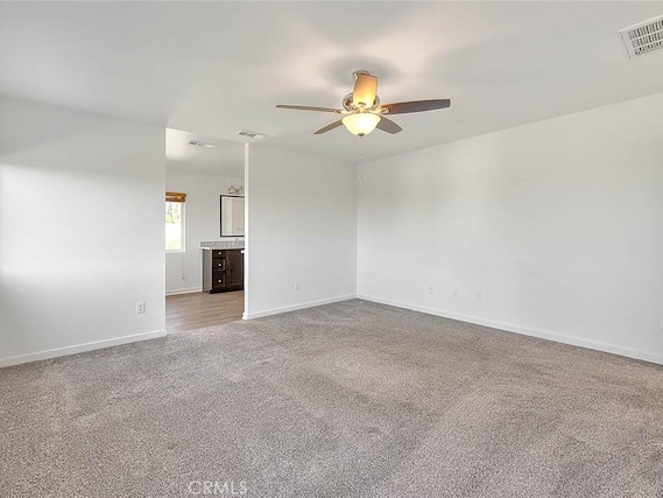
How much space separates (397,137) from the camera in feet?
14.9

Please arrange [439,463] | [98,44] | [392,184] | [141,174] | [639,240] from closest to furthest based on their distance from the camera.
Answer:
[439,463] → [98,44] → [639,240] → [141,174] → [392,184]

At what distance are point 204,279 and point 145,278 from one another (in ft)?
11.4

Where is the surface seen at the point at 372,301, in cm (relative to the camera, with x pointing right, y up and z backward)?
(72, -91, -603)

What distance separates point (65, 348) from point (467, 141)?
519 cm

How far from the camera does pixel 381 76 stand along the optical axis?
8.99ft

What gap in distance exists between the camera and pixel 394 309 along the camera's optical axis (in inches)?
214

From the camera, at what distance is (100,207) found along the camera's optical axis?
376 centimetres

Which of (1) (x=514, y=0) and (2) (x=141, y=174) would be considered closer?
(1) (x=514, y=0)

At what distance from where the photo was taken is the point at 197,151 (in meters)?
5.57

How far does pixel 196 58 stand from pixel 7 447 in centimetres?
267

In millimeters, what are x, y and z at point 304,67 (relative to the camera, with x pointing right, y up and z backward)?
(-195, 1358, -2613)

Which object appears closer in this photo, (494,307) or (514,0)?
(514,0)

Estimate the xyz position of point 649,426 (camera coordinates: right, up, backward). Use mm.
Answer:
(1981, -1102, -2082)

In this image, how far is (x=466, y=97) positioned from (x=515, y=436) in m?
2.77

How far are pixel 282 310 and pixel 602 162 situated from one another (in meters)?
4.37

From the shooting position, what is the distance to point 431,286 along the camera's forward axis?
16.9ft

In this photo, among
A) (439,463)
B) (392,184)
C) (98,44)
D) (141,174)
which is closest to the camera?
(439,463)

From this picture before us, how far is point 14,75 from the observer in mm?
2831

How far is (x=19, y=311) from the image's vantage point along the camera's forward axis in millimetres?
3372

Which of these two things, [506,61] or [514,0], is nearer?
[514,0]

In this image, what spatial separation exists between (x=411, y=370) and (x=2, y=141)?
4.21 metres

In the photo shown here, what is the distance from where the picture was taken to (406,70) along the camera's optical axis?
2.64 m
